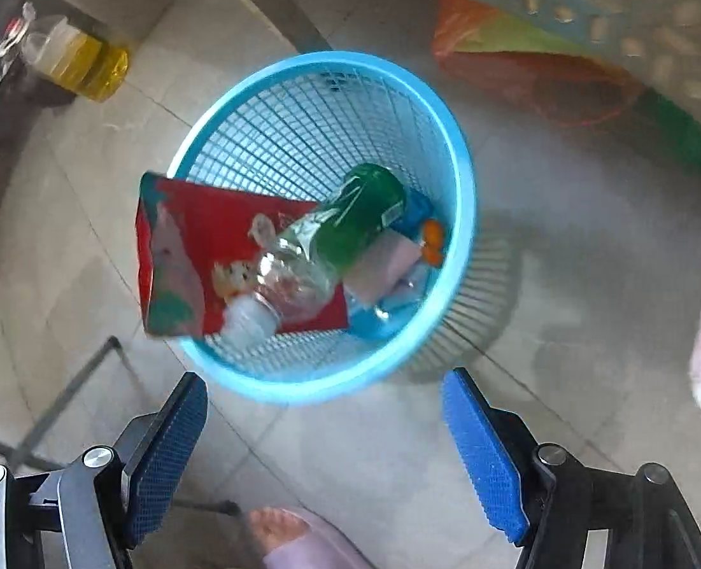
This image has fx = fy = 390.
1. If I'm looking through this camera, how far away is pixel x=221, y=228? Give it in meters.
0.292
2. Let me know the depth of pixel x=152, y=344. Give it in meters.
0.557
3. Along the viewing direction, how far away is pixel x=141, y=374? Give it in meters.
0.560
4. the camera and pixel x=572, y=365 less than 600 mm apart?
yes
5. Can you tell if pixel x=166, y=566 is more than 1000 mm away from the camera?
no
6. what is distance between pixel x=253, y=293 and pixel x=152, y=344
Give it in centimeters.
37.8
